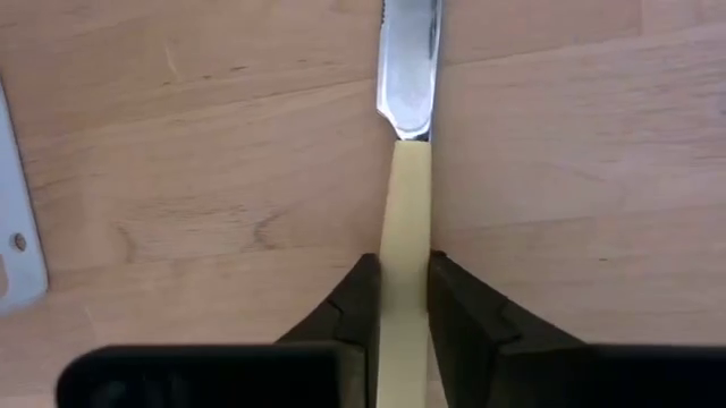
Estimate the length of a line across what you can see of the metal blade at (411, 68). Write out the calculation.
Physical span ~ 1.4 cm
Opposite edges: (379, 66), (435, 71)
Span in the image = sqrt((435 - 379)**2 + (71 - 66)**2) = 56 px
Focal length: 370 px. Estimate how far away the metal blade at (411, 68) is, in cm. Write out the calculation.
Distance = focal length * physical span / span in the image = 370 * 1.4 / 56 = 9.2 cm
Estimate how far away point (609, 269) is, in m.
0.097
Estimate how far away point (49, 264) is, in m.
0.120
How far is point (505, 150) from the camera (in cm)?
9.6
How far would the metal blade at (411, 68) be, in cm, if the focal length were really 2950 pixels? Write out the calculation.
Distance = focal length * physical span / span in the image = 2950 * 1.4 / 56 = 73.8 cm
